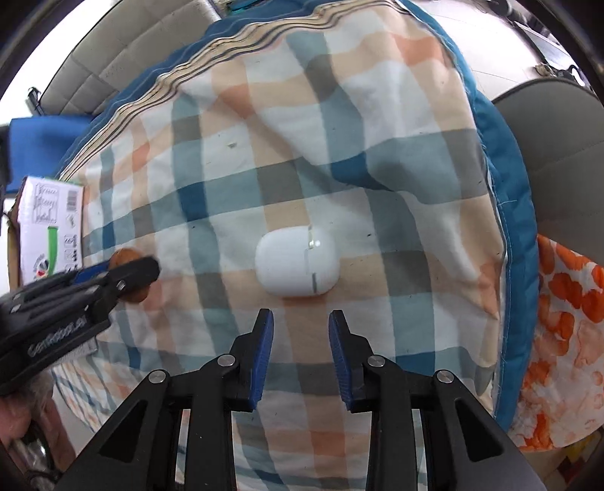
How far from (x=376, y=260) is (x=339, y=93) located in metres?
0.11

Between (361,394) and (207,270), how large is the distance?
14.0 centimetres

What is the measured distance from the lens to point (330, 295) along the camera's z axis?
14.2 centimetres

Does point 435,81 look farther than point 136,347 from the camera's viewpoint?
No

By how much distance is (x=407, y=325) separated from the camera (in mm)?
131

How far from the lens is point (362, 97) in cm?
11.3

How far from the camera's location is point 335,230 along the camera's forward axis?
0.14 metres

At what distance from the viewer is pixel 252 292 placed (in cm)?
15.9

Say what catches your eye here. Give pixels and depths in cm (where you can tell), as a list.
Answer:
- grey chair (559,144)
- case (297,261): 12.6 cm
- walnut (127,258)

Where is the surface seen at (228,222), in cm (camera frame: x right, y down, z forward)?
(-5.1, -2.6, 15.8)

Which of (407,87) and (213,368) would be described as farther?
(407,87)

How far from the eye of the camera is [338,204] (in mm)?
135

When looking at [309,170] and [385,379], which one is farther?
[309,170]

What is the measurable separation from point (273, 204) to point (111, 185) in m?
0.20

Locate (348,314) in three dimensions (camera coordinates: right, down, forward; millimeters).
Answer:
(30, 34, 140)

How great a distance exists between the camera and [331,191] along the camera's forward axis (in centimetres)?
13.5

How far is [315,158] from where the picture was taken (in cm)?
13.2

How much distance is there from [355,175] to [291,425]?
0.622 ft
